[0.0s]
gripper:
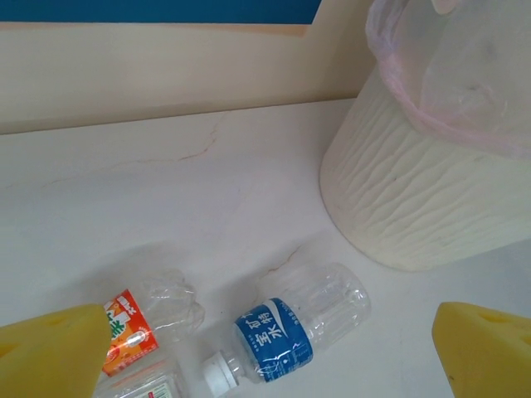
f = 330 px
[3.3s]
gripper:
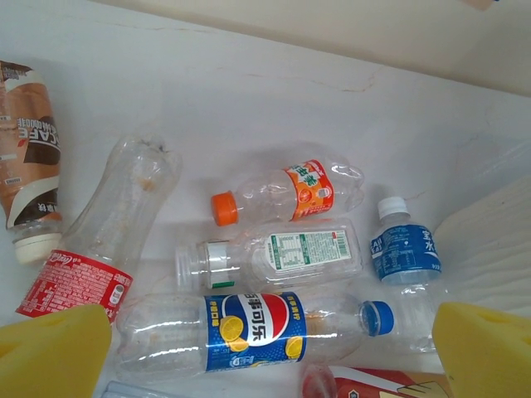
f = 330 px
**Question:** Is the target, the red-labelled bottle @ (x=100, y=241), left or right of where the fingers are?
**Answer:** Left!

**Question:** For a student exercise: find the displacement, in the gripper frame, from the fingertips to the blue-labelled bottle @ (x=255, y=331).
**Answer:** Shift 10 mm to the left, 122 mm down and 106 mm forward.

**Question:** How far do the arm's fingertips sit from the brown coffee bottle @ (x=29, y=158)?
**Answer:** 253 mm.

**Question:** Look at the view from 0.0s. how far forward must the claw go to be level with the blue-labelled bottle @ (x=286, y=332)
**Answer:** 134 mm forward.

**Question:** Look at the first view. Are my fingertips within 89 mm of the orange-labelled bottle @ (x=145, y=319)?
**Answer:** nope

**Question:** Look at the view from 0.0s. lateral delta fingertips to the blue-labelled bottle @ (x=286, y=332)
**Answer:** Looks like 15 mm to the right.

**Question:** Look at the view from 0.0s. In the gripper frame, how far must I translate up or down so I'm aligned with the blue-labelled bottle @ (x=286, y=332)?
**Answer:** You need 153 mm down.

